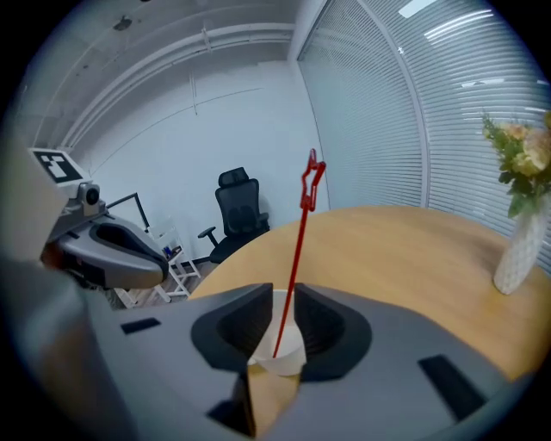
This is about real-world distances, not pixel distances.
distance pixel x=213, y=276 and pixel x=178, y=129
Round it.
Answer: 2.0 m or so.
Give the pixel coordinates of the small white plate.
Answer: This image doesn't seem to have a small white plate in it.
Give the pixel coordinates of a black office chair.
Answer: x=239, y=211
